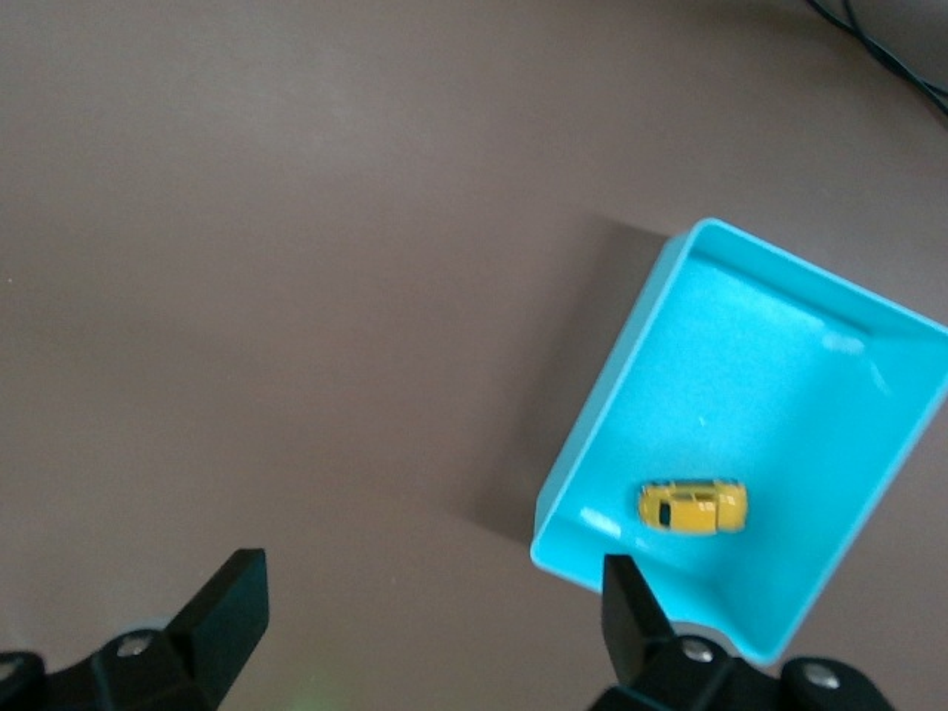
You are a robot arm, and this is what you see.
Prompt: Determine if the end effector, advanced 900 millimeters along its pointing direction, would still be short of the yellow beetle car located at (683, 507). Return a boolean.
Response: False

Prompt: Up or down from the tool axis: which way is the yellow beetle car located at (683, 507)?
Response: Down.

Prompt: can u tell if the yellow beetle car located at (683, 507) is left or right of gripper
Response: Right.

